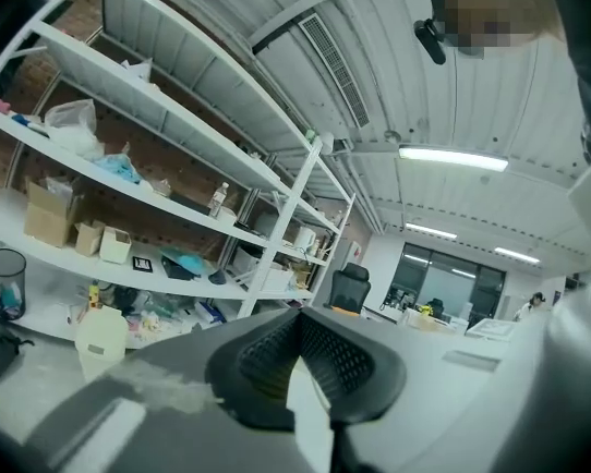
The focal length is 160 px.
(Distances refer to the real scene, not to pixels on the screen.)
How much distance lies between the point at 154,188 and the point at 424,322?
10.541ft

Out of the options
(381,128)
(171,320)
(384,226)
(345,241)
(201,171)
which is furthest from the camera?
(384,226)

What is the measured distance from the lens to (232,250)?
1.57 m

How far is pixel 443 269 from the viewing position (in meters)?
3.82

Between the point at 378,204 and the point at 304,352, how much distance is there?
4017 millimetres

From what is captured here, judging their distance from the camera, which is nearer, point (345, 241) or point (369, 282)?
point (369, 282)

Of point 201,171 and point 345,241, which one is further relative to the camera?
point 345,241

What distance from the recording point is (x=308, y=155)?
47.69 inches

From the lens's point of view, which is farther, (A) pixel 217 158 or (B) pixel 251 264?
(B) pixel 251 264

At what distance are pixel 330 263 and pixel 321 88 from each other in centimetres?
232.6

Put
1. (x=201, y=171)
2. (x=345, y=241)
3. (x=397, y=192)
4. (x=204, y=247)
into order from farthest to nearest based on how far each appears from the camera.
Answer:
(x=397, y=192) → (x=345, y=241) → (x=204, y=247) → (x=201, y=171)

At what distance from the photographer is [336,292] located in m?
1.81

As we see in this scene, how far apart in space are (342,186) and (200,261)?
2.69m

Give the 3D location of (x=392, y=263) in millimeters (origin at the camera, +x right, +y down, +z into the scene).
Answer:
(2936, 846, 4627)

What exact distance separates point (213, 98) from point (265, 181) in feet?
2.66

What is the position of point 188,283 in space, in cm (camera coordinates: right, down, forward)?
(-62.6, 28.6, 85.3)

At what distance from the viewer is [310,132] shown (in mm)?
1201

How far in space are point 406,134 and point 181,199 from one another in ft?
7.83

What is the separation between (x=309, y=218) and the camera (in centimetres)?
194.2

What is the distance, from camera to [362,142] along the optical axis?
208.6 cm

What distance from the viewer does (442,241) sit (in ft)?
13.21

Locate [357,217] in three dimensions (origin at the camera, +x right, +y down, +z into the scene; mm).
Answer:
(1524, -461, 3918)

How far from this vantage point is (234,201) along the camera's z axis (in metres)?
1.54
